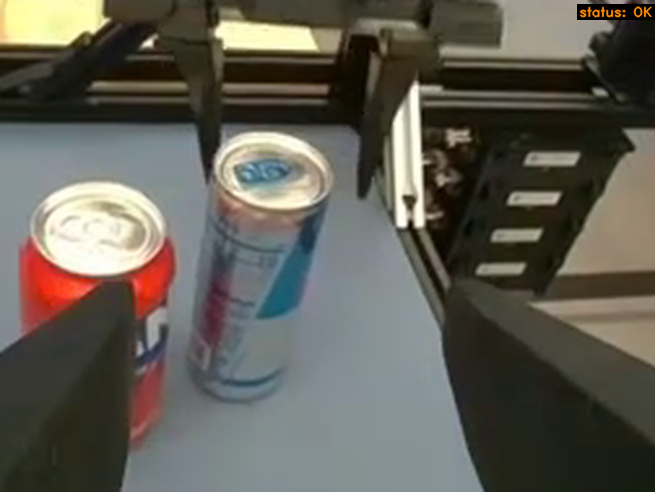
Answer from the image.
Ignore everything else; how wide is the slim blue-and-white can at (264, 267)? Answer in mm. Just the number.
49
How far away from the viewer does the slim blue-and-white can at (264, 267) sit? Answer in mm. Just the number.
374
